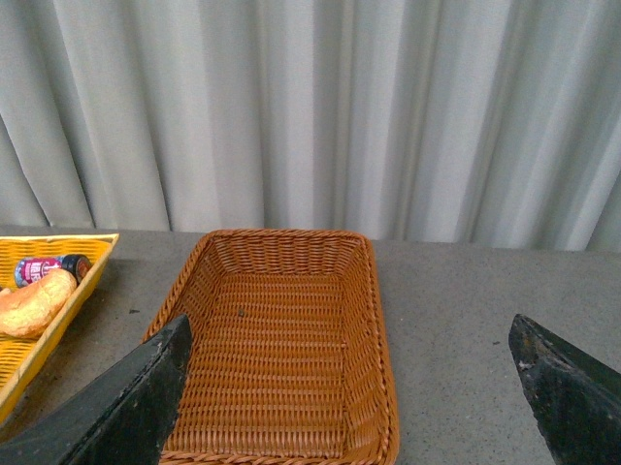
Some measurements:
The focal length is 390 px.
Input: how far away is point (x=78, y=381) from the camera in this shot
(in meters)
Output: It's about 0.421 m away.
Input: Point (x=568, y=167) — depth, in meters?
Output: About 0.622 m.
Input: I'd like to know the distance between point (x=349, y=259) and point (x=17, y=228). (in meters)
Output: It's about 0.621 m.
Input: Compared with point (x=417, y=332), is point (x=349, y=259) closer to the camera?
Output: No.
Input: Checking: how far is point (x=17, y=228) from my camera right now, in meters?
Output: It's 0.711 m away.
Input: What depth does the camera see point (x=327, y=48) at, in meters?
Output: The camera is 0.548 m from point (x=327, y=48).
